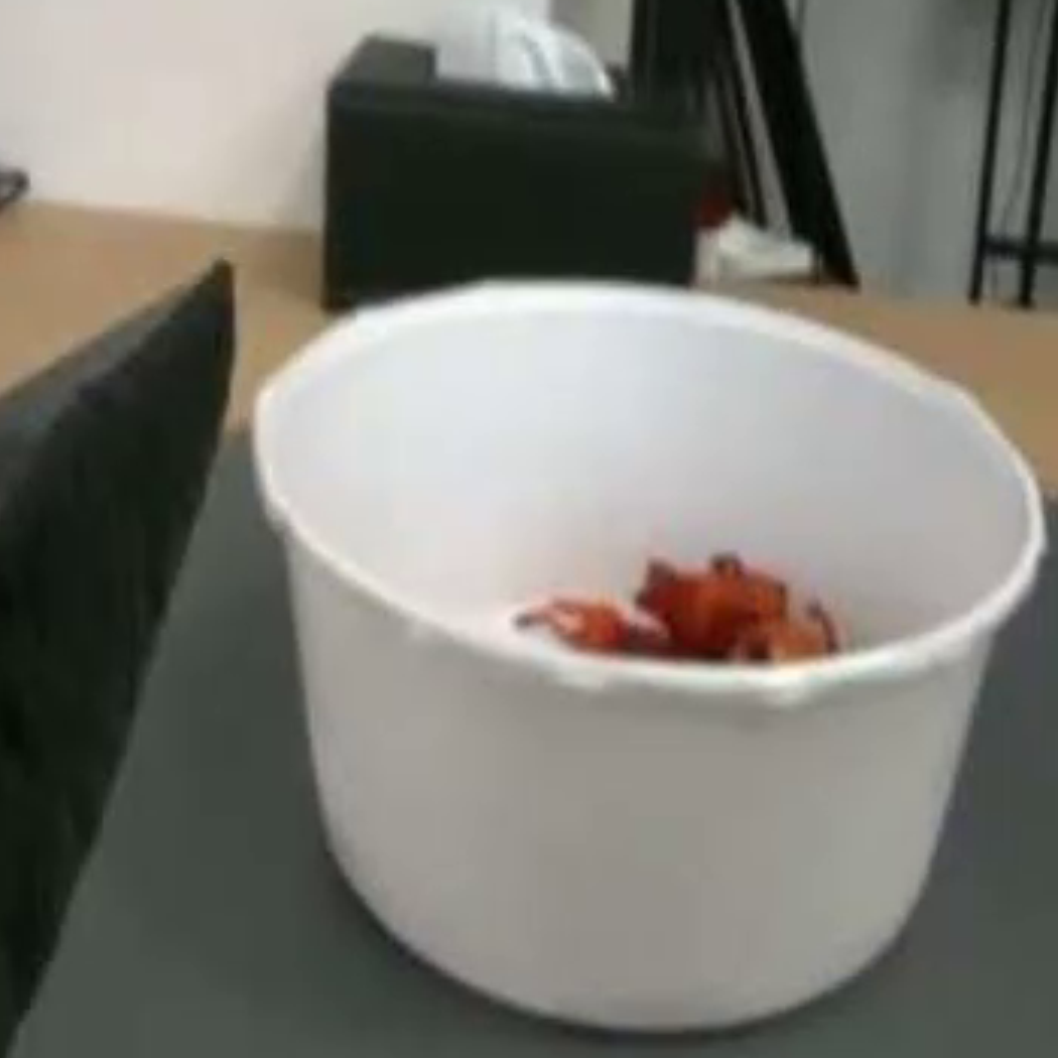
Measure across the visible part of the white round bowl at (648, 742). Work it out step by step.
Real size ≈ 22.0 cm
Edge pixels: (648, 291), (648, 1029)
Size in the image = 1029 − 291 = 738 px
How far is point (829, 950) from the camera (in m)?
0.385
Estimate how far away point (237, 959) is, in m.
0.389
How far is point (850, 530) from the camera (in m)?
0.504
